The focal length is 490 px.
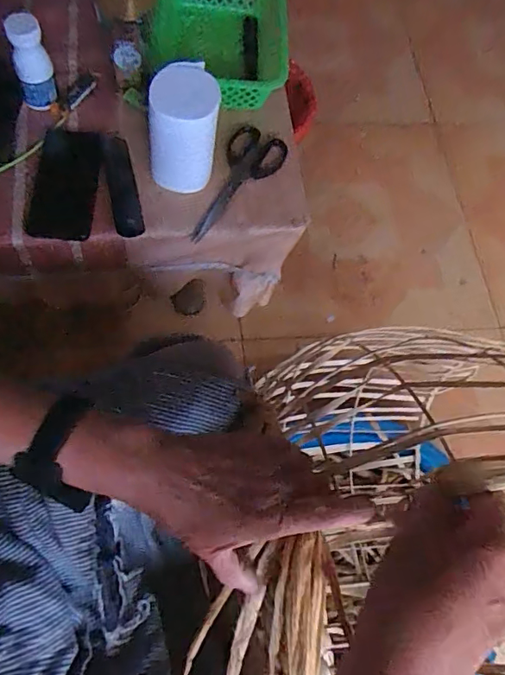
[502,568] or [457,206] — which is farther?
[457,206]

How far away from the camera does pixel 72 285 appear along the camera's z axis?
0.690m

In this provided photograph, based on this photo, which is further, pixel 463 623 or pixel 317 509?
pixel 317 509

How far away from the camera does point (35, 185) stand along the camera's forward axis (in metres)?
0.605

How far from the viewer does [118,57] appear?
633 mm

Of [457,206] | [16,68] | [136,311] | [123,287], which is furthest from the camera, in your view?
[457,206]

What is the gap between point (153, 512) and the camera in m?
0.369

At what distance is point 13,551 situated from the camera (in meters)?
0.423

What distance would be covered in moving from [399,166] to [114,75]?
0.803 metres

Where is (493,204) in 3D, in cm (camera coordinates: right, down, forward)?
(57.3, -32.0, 122.8)

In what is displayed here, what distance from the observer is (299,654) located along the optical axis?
0.375 meters

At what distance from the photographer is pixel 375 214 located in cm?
121.3

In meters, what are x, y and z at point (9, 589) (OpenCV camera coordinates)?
(-0.207, 0.214, 0.406)

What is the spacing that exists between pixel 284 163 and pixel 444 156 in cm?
73.1

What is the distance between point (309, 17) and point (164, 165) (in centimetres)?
115.8

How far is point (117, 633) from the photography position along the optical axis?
0.479m

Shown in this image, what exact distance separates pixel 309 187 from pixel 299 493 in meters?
0.968

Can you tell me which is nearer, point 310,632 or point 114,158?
point 310,632

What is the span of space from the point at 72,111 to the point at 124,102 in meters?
0.073

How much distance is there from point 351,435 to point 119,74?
679 mm

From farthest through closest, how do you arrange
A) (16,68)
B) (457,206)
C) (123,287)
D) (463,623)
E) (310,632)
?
(457,206) > (123,287) > (16,68) > (310,632) > (463,623)

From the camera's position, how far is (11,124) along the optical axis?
1.979 ft

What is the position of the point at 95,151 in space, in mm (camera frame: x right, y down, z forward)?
(-205, -241, 620)
